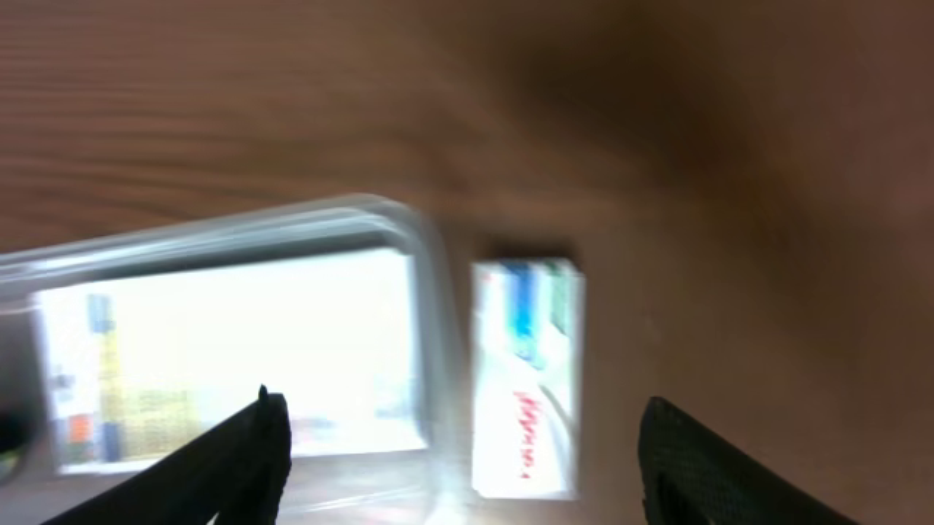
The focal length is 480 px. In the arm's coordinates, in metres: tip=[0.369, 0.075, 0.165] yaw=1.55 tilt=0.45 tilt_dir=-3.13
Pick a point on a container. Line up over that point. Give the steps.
Container: pixel (286, 298)
Spot straight below the gripper: (468, 330)
Offset right in the picture ≈ -0.099 m
Offset up in the picture ≈ 0.018 m
Picture right, in the arm's axes = (cos(yaw), sin(yaw)) = (cos(1.55), sin(1.55)) = (0.021, 1.000)
Picture up, in the arm's axes = (-sin(yaw), cos(yaw)) = (-1.000, 0.021)
Move = offset right · picture right + offset up · picture up = -0.099 · (0.021, 1.000) + 0.018 · (-1.000, 0.021) = (-0.020, -0.099) m
Goal = tip + move = (0.369, 0.075) + (-0.020, -0.099) = (0.349, -0.024) m
Length of the move = √((-0.020)² + (-0.099)²) = 0.101 m
Lined up to begin with (within 0.02 m)? 0.101 ≥ 0.02, so no
